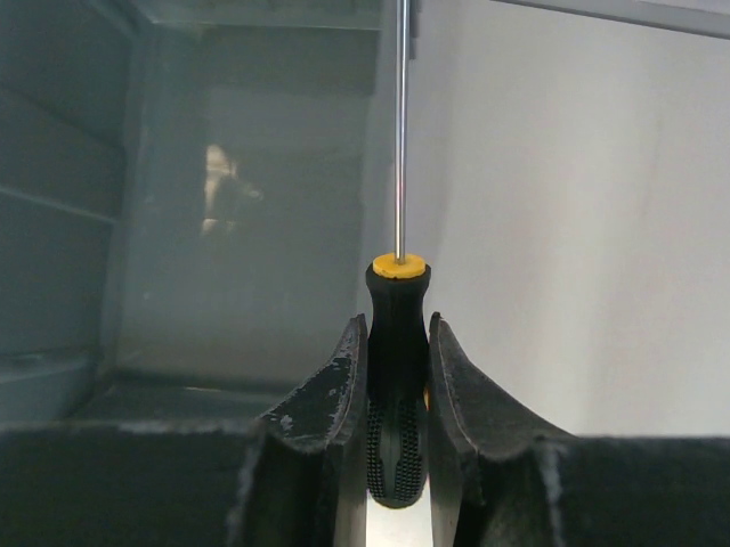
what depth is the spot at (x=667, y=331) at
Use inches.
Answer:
17.1
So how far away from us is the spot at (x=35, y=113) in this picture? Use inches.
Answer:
15.4
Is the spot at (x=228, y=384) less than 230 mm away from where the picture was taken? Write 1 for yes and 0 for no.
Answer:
0
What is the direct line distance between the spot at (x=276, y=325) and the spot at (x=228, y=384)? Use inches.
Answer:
2.9
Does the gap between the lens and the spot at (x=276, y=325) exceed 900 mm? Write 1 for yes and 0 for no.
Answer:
0
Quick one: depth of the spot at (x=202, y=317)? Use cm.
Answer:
48.8
